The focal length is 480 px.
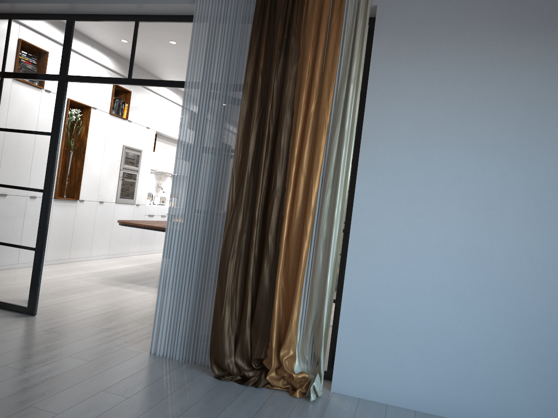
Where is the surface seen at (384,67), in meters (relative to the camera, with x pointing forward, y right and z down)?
(3.34, 0.73, -0.89)

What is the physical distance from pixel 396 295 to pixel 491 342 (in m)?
0.64

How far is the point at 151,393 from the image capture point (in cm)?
291

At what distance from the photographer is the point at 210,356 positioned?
3.30 metres

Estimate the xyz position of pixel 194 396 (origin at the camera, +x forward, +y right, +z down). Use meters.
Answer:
(2.95, -0.52, 1.22)

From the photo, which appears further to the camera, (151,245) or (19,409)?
(151,245)

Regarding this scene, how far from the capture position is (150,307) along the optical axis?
5099 millimetres

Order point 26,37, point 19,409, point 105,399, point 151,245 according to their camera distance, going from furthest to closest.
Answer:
point 151,245 > point 26,37 > point 105,399 > point 19,409

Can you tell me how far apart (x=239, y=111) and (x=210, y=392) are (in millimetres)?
1934

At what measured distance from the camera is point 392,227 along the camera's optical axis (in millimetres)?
3265

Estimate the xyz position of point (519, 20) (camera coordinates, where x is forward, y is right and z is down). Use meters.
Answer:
(3.13, 1.55, -1.14)

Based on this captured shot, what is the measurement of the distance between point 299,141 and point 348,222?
0.71 meters

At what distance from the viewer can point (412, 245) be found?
322cm

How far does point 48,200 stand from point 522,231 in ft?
12.4

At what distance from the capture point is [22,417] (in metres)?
2.43

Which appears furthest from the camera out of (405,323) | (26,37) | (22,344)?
(26,37)

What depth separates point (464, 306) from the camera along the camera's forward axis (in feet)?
10.2

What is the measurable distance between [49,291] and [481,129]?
4.60 meters

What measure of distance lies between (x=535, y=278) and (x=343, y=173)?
1.37 m

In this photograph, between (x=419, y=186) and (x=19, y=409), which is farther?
(x=419, y=186)

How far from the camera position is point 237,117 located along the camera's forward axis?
140 inches

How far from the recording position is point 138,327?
4274mm
